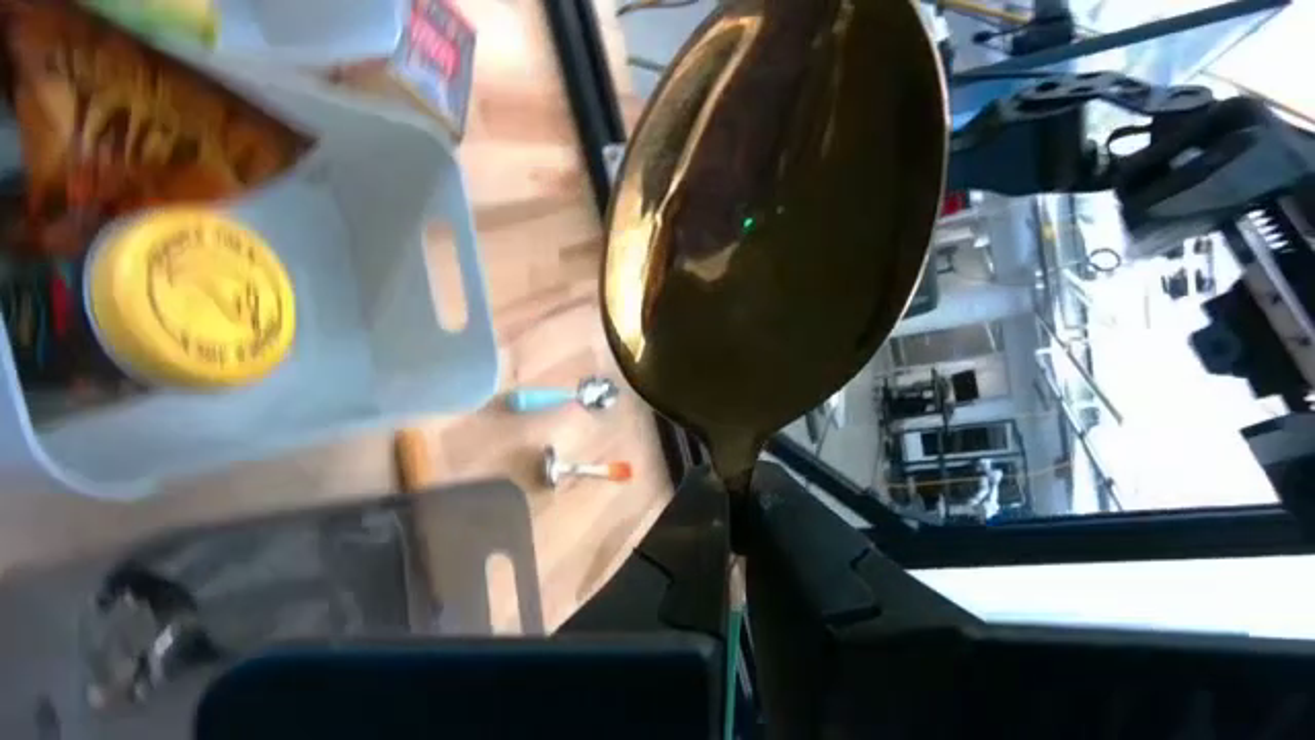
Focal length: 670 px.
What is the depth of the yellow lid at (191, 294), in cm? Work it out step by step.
True span ≈ 4.9 cm
Edge pixels: (191, 208), (191, 387)
Span in the image = 387 - 208 = 179 px
Depth = focal length * true span / span in the image = 670 * 4.9 / 179 = 18.3 cm
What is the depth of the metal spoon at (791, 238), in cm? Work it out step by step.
True span ≈ 4.5 cm
Edge pixels: (616, 194), (919, 270)
Span in the image = sqrt((919 - 616)^2 + (270 - 194)^2) = 312 px
Depth = focal length * true span / span in the image = 670 * 4.5 / 312 = 9.7 cm
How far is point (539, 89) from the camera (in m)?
0.578
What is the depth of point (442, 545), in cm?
39.4
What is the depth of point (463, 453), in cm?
42.4
